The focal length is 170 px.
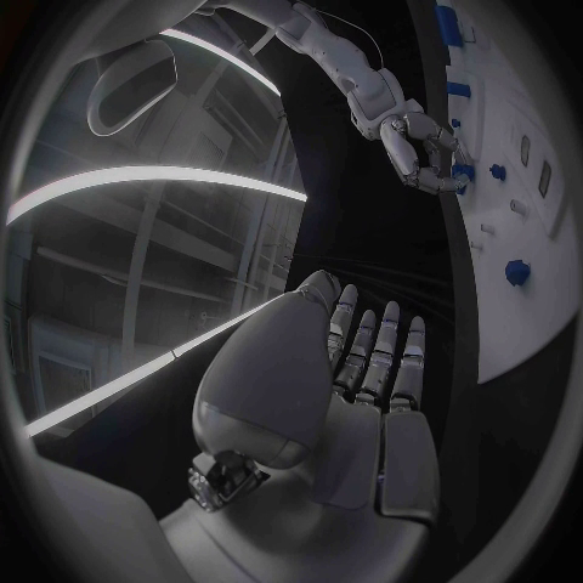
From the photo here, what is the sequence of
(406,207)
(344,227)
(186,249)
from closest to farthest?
(406,207) → (344,227) → (186,249)

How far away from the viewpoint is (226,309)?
221.0 centimetres

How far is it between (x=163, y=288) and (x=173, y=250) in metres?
0.387

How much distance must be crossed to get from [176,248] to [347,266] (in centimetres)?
190.5

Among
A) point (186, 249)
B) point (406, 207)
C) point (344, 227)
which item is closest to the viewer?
point (406, 207)

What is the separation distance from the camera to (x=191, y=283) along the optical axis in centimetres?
194.5

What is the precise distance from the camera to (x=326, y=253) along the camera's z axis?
139.6cm

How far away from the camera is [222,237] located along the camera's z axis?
216.3 centimetres

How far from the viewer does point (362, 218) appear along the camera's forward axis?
1134 mm

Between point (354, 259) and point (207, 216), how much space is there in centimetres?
186.2

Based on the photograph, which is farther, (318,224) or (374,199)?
(318,224)

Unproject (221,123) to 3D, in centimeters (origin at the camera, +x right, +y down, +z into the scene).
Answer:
(-100.9, -188.1, 173.1)

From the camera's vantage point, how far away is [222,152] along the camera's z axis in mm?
1840

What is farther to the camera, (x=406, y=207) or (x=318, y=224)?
(x=318, y=224)

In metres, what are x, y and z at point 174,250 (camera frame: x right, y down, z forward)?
(-1.469, -0.400, 1.700)

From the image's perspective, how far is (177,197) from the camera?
1598 millimetres

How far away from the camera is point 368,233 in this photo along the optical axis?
114.9cm

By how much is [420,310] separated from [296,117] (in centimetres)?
142.1

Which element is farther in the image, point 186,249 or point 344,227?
point 186,249

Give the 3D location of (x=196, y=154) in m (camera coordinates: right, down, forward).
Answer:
(-1.194, -1.336, 1.555)

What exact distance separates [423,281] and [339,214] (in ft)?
2.489

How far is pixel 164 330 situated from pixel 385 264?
2581 mm

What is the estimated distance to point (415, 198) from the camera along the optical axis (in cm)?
78.9
